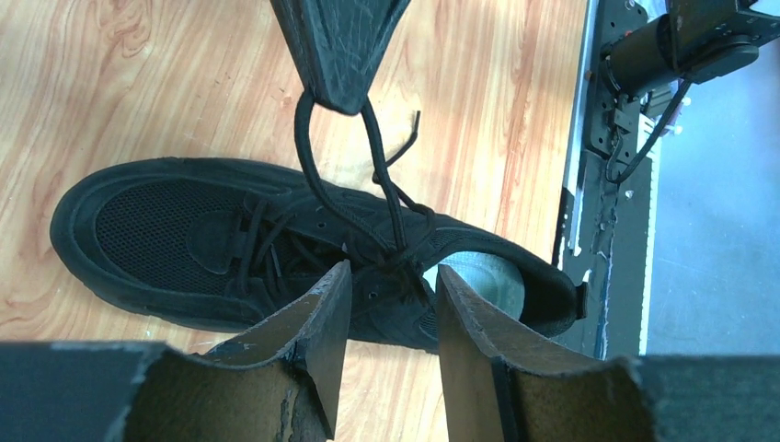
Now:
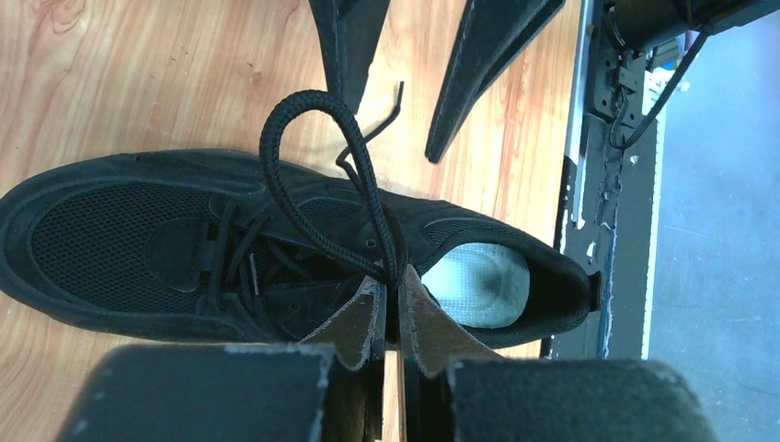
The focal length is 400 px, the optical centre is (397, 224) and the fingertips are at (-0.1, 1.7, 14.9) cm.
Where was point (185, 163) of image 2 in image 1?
[224, 166]
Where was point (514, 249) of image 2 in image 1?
[509, 259]
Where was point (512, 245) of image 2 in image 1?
[508, 256]
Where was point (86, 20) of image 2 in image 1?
[150, 47]
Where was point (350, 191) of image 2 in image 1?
[365, 200]
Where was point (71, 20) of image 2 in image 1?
[137, 47]
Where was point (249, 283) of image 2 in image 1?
[273, 270]
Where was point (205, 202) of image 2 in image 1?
[240, 199]
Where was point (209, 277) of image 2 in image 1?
[239, 263]
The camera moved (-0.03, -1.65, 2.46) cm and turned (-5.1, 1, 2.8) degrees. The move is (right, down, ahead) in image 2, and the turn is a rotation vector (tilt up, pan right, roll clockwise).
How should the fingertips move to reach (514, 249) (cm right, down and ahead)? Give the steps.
Match in image 1: (509, 259)
Lens distortion: small
Without the rotation = (509, 259) rotated by (5.1, -1, -2.8) degrees = (502, 218)
Parallax in y = 218 − 249 = -31 px
Pixels from centre = 218 − 224 = -6 px
Depth = (focal length × move down − pixels from centre × move ahead) ÷ parallax = (400 × (-1.65) − (-6) × 2.46) ÷ (-31) = (-660 − (-14.76)) ÷ (-31) = -645.24 ÷ (-31) = 20.8 cm
Right of the camera = (x − centre x) × depth ÷ focal length = (514 − 397) × 20.8 ÷ 400 = 6.1 cm
Down from the camera = (y − centre y) × depth ÷ focal length = (249 − 224) × 20.8 ÷ 400 = 1.3 cm
From the fingertips = (right, down, depth) − fingertips = (6.1, 1.3, 20.8) − (-0.1, 1.7, 14.9) = (6.2, -0.4, 5.9) cm
Would closing now pinch that exact spot? no
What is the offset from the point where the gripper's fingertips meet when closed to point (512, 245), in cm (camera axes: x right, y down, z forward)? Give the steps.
Match in image 1: (508, 256)
Lens distortion: small
Without the rotation = (508, 256) rotated by (5.1, -1, -2.8) degrees = (501, 215)
Parallax in y = 215 − 245 = -30 px
Pixels from centre = 215 − 224 = -9 px
Depth = (focal length × move down − pixels from centre × move ahead) ÷ parallax = (400 × (-1.65) − (-9) × 2.46) ÷ (-30) = (-660 − (-22.14)) ÷ (-30) = -637.86 ÷ (-30) = 21.3 cm
Right of the camera = (x − centre x) × depth ÷ focal length = (512 − 397) × 21.3 ÷ 400 = 6.1 cm
Down from the camera = (y − centre y) × depth ÷ focal length = (245 − 224) × 21.3 ÷ 400 = 1.1 cm
From the fingertips = (right, down, depth) − fingertips = (6.1, 1.1, 21.3) − (-0.1, 1.7, 14.9) = (6.2, -0.6, 6.4) cm
Would closing now pinch that exact spot? no
